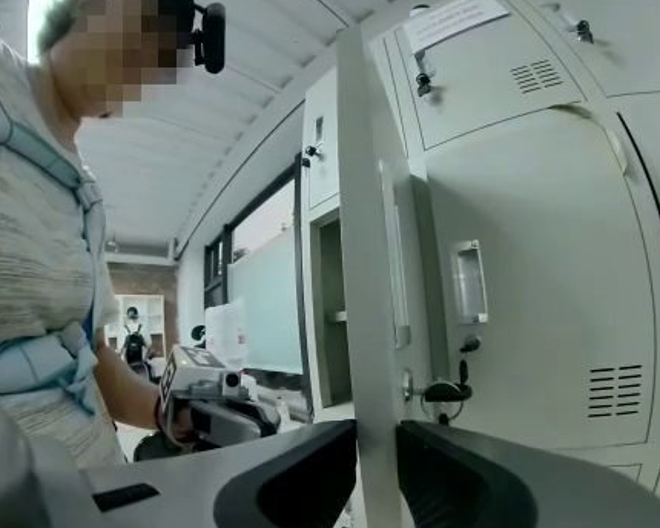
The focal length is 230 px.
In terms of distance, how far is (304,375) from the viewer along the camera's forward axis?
154.7cm

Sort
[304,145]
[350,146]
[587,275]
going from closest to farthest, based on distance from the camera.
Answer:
[350,146]
[587,275]
[304,145]

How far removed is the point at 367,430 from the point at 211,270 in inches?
160.17

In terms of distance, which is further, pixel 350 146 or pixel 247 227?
pixel 247 227

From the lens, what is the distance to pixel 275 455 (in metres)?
0.06

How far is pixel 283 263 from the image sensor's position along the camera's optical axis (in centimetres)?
205.8

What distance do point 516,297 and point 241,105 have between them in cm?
223.9

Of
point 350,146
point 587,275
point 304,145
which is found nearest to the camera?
point 350,146

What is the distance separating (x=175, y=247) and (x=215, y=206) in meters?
1.94

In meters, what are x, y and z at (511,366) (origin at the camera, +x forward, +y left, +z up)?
(0.203, -0.212, -0.117)

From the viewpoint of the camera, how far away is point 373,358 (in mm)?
95

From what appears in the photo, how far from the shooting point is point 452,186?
0.30 meters

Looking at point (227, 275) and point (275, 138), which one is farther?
point (227, 275)

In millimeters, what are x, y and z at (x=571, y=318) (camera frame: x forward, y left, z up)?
(165, -262, -51)

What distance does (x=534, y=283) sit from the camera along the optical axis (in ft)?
0.67

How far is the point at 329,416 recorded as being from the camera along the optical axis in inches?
16.78

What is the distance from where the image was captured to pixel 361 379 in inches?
3.70

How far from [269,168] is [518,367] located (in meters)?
2.37

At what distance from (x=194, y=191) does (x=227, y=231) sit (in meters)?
0.67

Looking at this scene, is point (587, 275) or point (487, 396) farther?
point (487, 396)

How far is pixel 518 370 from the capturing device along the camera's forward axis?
19.6 centimetres

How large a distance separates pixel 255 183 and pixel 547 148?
8.291 feet

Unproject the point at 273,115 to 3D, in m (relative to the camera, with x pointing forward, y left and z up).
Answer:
(1.768, 0.476, 1.177)
